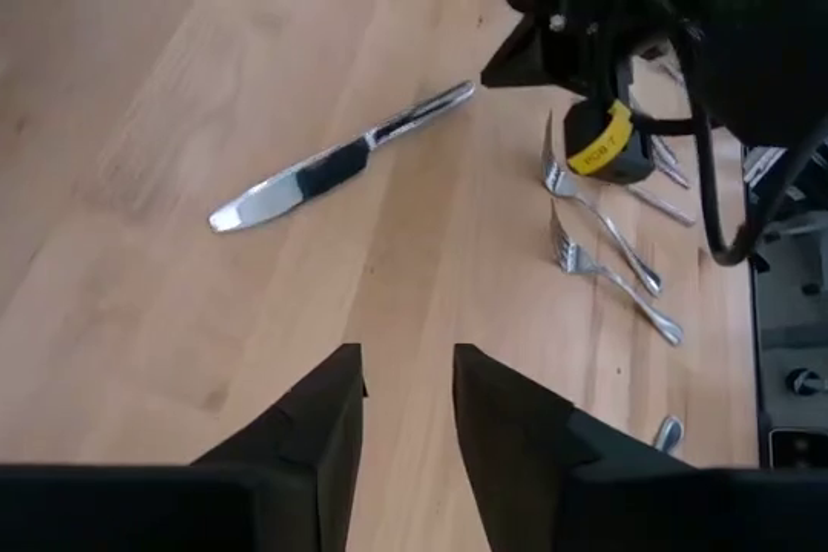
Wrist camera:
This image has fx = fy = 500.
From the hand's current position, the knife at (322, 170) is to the left.
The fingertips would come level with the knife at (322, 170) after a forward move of 0.18 m.
